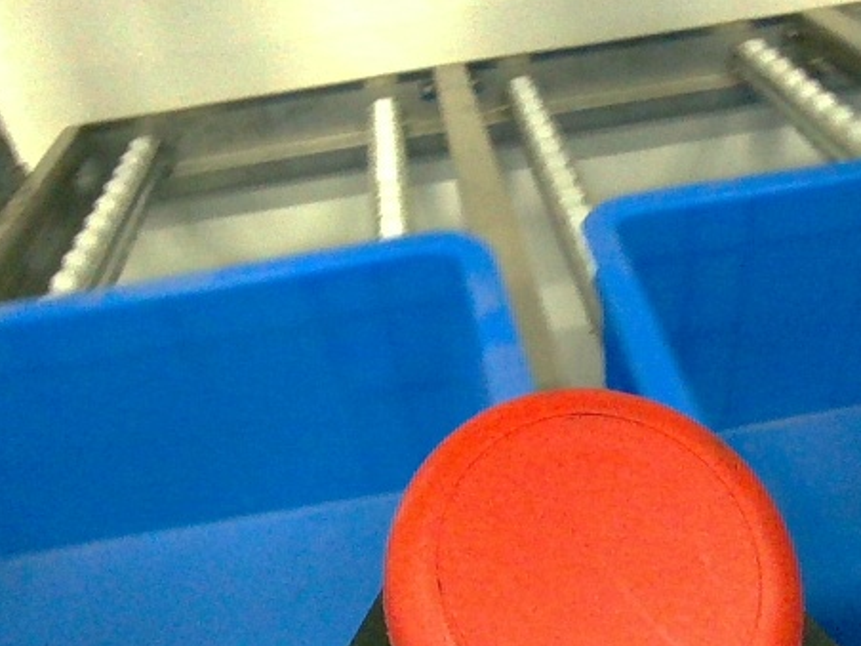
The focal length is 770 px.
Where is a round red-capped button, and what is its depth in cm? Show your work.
Location: (591, 593)
Edge pixels: (385, 597), (800, 597)
Apparent size = 800 − 385 = 415 px
True size ≈ 3.5 cm
Depth = focal length × true size ÷ apparent size = 770 × 3.5 ÷ 415 = 6.5 cm
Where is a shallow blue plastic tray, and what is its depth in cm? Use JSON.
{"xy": [164, 614], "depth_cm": 39.5}
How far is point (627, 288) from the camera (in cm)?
30.3
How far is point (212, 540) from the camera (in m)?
0.420
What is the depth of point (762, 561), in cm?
6.5
